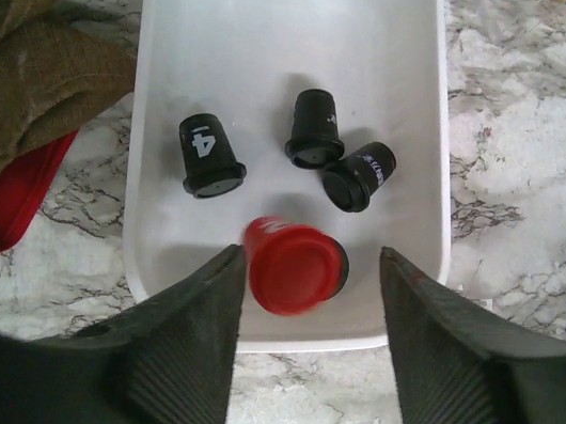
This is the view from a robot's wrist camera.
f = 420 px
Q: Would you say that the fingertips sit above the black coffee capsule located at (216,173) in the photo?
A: no
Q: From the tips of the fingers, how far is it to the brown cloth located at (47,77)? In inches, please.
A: 6.2 inches
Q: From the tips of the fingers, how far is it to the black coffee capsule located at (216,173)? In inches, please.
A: 3.9 inches
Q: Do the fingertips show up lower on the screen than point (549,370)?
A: no
